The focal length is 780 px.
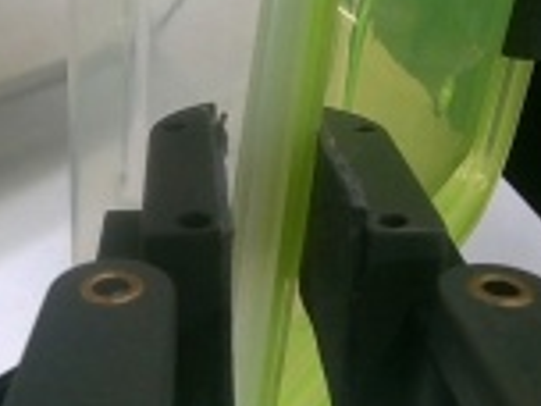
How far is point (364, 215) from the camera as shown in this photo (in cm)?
8.7

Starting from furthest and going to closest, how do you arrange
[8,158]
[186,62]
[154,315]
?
1. [8,158]
2. [186,62]
3. [154,315]

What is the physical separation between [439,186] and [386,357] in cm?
14.6

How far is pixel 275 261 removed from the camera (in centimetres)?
10.4

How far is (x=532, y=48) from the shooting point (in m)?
0.21

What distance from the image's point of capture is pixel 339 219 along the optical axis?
0.09 metres

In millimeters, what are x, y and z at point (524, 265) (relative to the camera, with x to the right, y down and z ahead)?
(175, 43, 549)

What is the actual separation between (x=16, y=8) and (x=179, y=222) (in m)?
0.33

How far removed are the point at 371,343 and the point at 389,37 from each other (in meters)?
0.12

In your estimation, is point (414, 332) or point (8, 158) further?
point (8, 158)

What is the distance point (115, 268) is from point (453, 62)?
0.15 metres

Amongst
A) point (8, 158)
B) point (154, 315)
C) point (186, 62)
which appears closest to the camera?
point (154, 315)

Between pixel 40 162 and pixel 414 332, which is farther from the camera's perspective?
pixel 40 162

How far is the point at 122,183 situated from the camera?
0.478 ft

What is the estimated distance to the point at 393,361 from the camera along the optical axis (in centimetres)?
8.9

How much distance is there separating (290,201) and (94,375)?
0.04 metres

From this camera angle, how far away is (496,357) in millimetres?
69

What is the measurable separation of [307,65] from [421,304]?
0.109 feet

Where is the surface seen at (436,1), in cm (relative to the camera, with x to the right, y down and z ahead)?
(4.1, -5.1, 19.8)

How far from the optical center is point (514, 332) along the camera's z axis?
73 millimetres

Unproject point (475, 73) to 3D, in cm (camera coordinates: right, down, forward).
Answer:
(5.6, -3.6, 21.7)

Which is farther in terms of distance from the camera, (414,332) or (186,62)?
(186,62)

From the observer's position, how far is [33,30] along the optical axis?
1.234 feet
